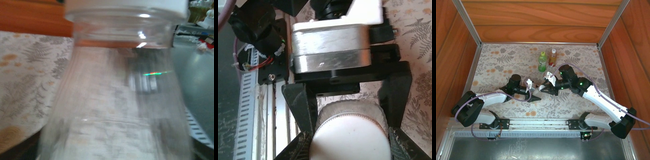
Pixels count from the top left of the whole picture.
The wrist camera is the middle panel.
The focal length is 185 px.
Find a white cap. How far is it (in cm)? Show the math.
Pixel: (349, 153)
Opposite edges: (311, 144), (389, 144)
Size in the image = 389 - 311 = 78 px
Real size ~ 3.8 cm
Distance from the camera = focal length * real size / size in the image = 185 * 3.8 / 78 = 9.0 cm
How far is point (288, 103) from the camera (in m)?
0.151
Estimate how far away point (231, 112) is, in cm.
39.5
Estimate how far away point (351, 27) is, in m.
0.099
